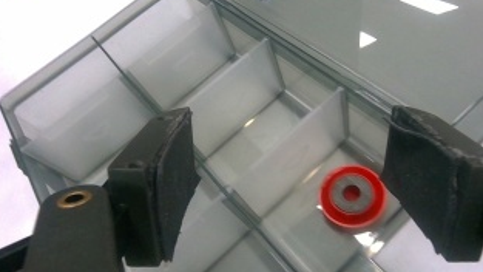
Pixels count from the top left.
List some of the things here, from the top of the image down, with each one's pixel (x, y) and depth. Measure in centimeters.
- gray metal washer: [361, 204], 14.5 cm
- red ring: [335, 215], 14.8 cm

